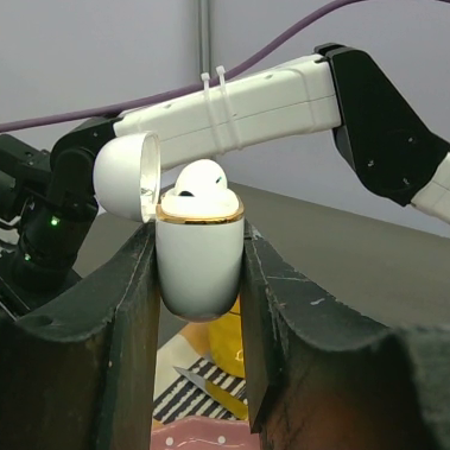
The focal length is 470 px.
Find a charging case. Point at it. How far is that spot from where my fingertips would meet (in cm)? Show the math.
Where the fingertips would meet: pixel (200, 234), depth: about 14.9 cm
Charging case: pixel (197, 229), depth: about 10.8 cm
Ahead = object depth - fingertip depth = 10.8 - 14.9 = -4.1 cm
Right of the fingertips: about -0.1 cm
Down from the fingertips: about -0.6 cm
Total distance = sqrt(ahead^2 + right^2 + down^2) = sqrt((-4.1)^2 + (-0.1)^2 + (-0.6)^2) = 4.1 cm
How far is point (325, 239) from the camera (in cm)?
76.9
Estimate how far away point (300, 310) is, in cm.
7.9
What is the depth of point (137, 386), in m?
0.088
